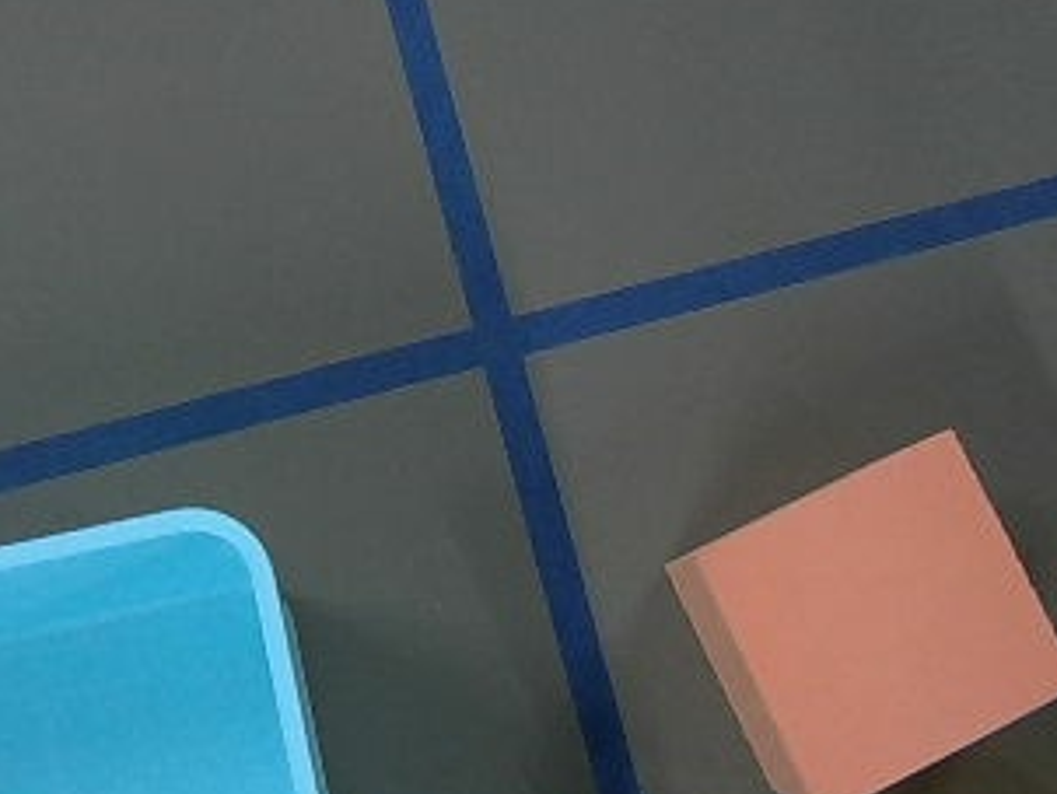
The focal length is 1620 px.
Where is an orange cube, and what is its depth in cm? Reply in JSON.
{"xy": [876, 627], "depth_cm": 34.2}
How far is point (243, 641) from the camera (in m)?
0.390
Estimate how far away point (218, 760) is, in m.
0.386
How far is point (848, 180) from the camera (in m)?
0.414
